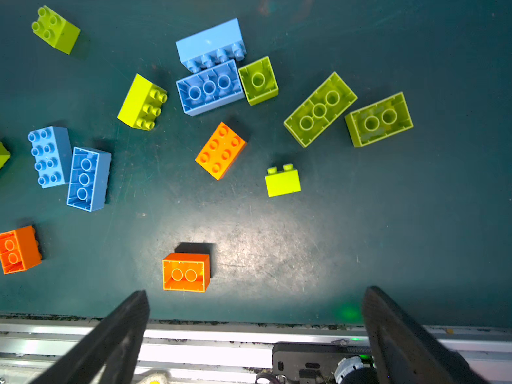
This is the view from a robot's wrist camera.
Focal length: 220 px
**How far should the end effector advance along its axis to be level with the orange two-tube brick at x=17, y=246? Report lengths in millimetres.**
Still 148 mm.

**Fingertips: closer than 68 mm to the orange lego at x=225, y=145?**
No.

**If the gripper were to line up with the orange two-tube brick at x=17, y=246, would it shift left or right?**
Left, as far as I can tell.

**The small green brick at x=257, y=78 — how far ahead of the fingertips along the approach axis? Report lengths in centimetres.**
Around 17.7 cm forward.

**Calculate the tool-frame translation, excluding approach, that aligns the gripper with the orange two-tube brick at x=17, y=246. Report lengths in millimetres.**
Go 279 mm left and 106 mm down.

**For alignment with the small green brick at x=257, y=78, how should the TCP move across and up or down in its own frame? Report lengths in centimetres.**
Move the gripper 1.4 cm right and 7.0 cm up.

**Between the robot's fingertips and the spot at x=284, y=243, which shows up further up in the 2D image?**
The spot at x=284, y=243 is further up in the 2D image.

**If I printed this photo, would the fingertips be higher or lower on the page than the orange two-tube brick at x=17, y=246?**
In the photo, the fingertips appear lower than the orange two-tube brick at x=17, y=246.

